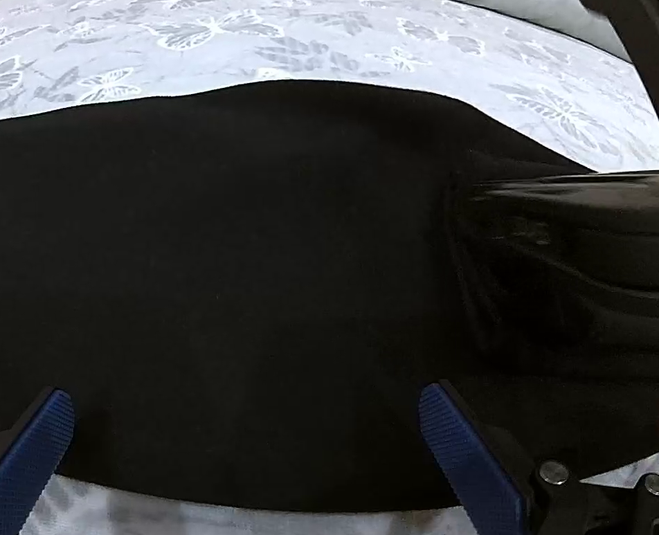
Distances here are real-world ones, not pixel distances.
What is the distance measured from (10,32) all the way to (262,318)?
59.5 centimetres

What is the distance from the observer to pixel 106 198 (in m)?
0.165

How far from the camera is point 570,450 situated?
13.4 cm

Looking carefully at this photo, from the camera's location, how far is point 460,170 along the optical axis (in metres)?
0.213

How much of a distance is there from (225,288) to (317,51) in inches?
12.65

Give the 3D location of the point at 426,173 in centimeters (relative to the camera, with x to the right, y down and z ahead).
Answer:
(5.0, -4.6, 20.7)

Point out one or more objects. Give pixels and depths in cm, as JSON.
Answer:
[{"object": "pale blue butterfly-print cover", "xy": [176, 32], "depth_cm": 39.2}]

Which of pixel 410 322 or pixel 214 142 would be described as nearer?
pixel 410 322

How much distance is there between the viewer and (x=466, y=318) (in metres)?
0.162

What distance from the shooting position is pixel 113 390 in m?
0.122

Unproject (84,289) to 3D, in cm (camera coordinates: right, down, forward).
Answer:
(-9.0, 0.9, 13.9)

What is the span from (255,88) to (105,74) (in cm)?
18.5

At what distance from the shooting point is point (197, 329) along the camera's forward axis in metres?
0.140

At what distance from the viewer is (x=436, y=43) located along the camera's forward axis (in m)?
0.470

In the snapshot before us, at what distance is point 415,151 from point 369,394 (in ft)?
0.437

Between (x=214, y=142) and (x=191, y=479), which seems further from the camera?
(x=214, y=142)

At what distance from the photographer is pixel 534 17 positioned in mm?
782

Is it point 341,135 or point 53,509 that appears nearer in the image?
point 53,509
